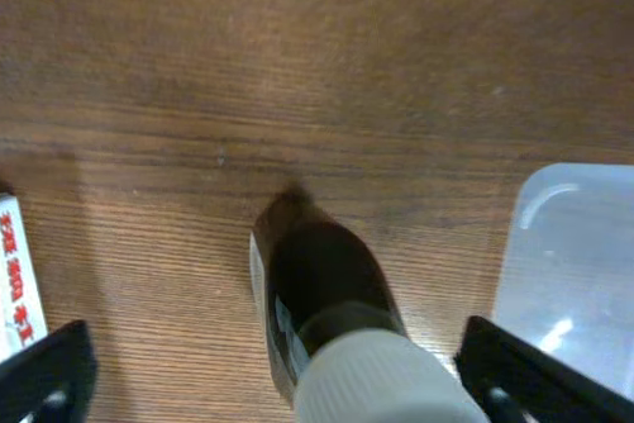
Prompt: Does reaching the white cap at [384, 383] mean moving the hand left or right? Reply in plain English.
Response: Relative to the gripper, the white cap at [384, 383] is on the right.

